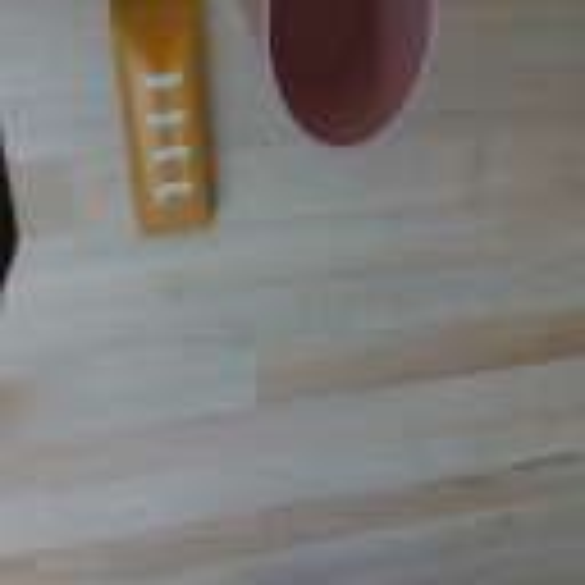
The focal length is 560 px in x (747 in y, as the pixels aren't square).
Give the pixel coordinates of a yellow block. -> (166, 121)
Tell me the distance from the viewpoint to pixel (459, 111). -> 37.5 cm
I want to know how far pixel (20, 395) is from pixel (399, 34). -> 29.1 cm
